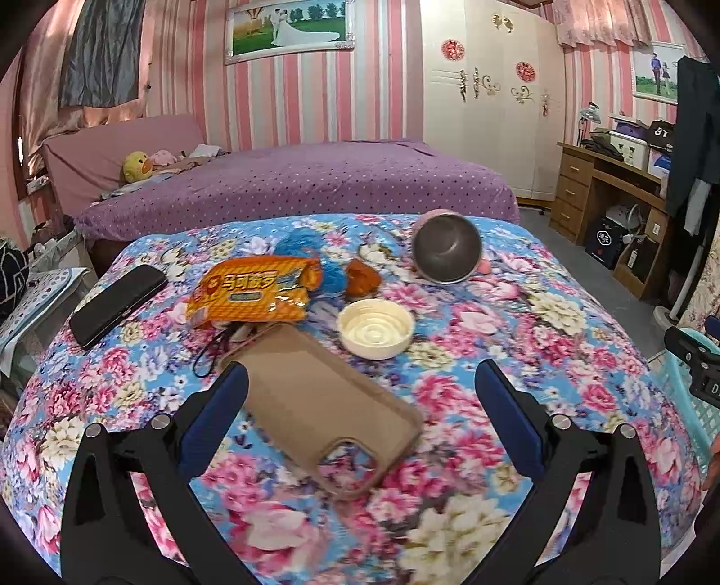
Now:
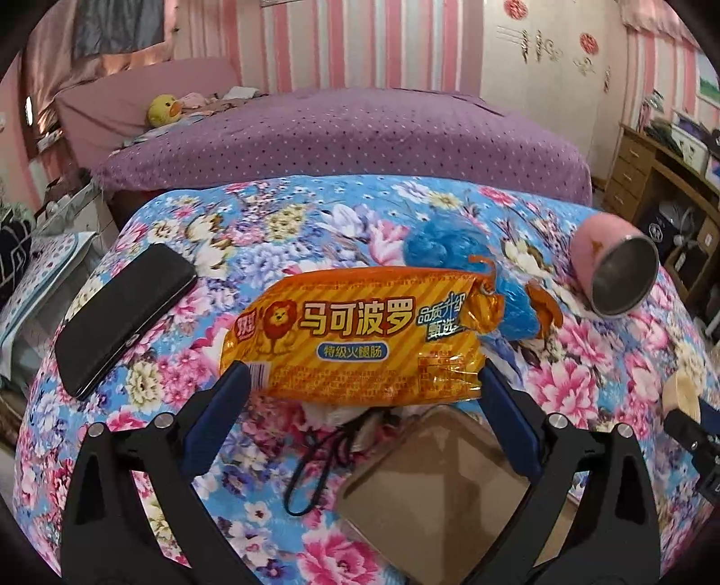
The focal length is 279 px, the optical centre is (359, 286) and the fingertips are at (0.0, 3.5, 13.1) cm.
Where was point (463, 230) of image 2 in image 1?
[304, 236]
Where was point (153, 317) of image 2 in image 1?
[139, 301]
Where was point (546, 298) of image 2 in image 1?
[364, 268]
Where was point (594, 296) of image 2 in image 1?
[421, 268]
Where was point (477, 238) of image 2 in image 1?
[312, 239]
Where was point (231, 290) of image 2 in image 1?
[187, 285]
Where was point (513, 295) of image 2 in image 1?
[329, 269]
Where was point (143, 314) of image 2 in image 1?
[133, 299]
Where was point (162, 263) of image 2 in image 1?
[146, 274]
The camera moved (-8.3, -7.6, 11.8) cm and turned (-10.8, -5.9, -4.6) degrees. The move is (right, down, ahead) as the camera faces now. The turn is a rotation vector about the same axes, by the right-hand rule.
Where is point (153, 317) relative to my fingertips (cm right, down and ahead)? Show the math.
Match in image 1: (139, 301)
Lens distortion: too large to triangulate
Estimated depth ~ 16.3 cm
Right of the camera ~ -15.2 cm
Down from the camera ~ 2.3 cm
From the fingertips = (right, down, depth) - fingertips = (-15.2, 2.3, 16.3) - (0.0, 3.5, 13.1) = (-15.2, -1.2, 3.2) cm
Would closing now pinch that exact spot? no
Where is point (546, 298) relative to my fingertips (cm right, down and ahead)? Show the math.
Match in image 1: (364, 268)
Lens distortion: too large to triangulate
Estimated depth ~ 14.8 cm
Right of the camera ~ 11.9 cm
Down from the camera ~ 0.8 cm
From the fingertips = (right, down, depth) - fingertips = (11.9, 0.8, 14.8) - (0.0, 3.5, 13.1) = (11.9, -2.7, 1.7) cm
Would closing now pinch that exact spot? no
